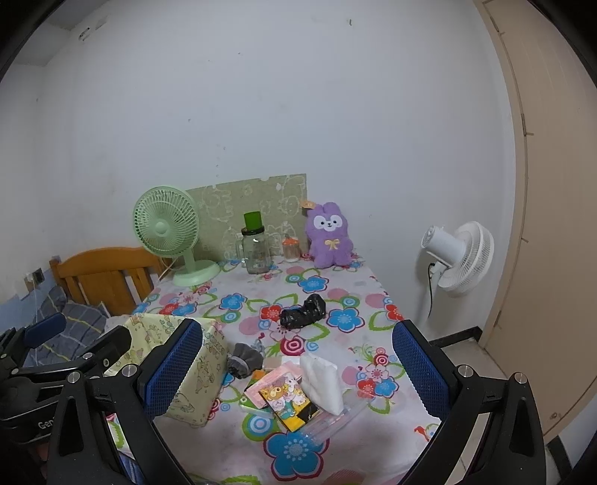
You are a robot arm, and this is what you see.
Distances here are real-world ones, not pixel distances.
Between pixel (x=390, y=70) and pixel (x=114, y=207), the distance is 119.3 cm.
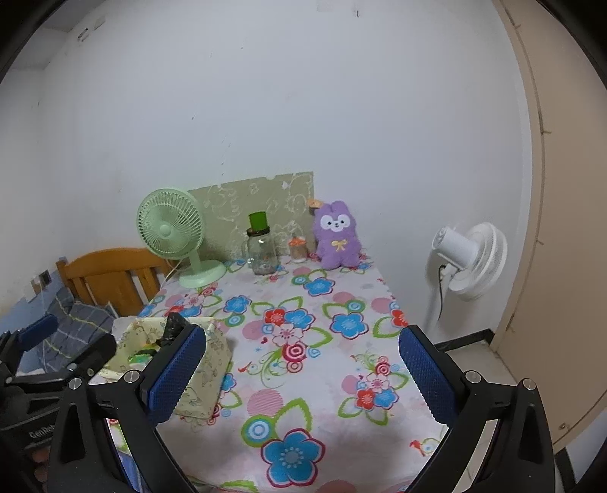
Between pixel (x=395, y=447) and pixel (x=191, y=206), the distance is 65.7 cm.
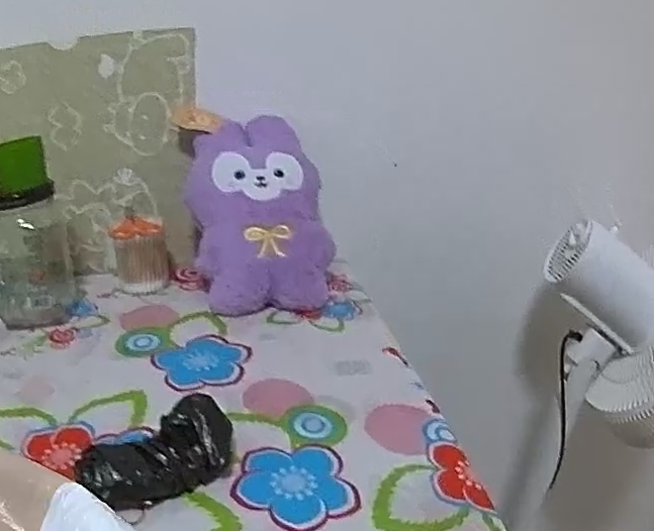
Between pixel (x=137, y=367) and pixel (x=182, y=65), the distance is 34.2 cm.
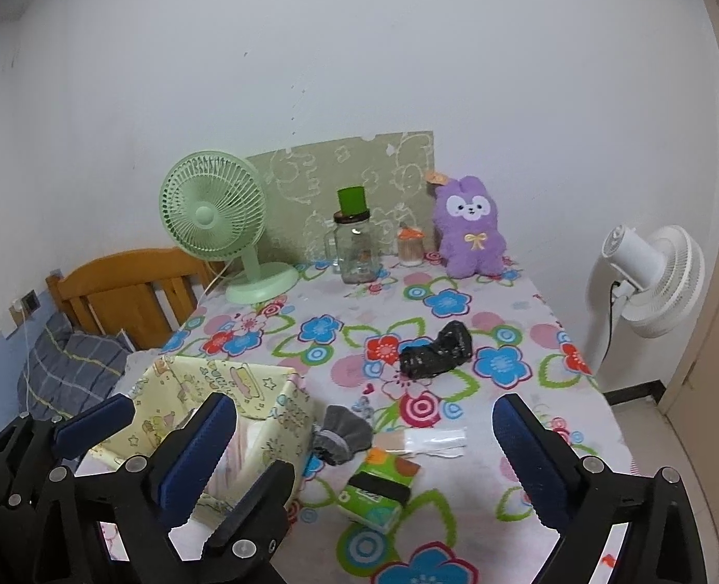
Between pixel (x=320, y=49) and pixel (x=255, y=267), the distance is 49.8 cm.
